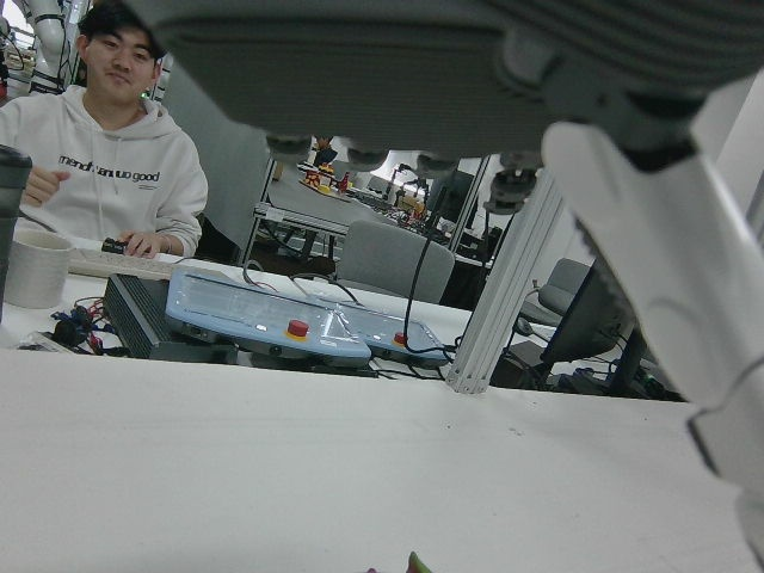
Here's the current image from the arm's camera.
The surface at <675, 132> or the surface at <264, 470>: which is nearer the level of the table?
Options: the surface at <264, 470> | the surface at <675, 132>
the surface at <264, 470>
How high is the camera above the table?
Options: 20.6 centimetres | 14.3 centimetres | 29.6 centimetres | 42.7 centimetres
29.6 centimetres
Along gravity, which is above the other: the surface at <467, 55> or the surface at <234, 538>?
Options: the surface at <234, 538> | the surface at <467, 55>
the surface at <467, 55>
